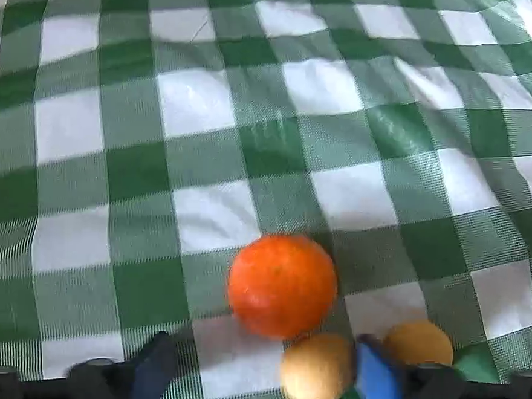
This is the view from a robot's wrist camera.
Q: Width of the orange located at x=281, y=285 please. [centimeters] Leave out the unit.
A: 3.7
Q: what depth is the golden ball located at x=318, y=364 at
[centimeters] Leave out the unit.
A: 14.4
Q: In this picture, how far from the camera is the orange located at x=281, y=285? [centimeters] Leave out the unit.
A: 14.6
